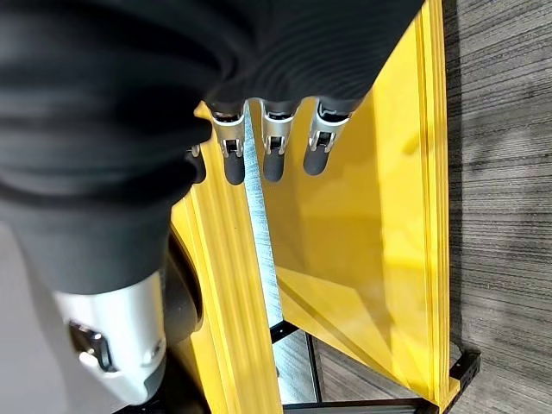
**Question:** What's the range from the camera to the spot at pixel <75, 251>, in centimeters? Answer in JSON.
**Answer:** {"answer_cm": 5.6}

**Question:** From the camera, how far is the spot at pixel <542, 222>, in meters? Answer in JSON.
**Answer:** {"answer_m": 0.396}

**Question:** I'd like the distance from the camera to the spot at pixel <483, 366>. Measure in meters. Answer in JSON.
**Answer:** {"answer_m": 0.500}

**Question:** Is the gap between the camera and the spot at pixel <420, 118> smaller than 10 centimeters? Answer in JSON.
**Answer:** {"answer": false}

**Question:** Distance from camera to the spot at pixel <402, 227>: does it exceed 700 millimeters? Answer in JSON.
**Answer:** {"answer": false}

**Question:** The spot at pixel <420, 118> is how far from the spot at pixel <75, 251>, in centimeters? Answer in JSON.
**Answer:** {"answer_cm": 39.1}

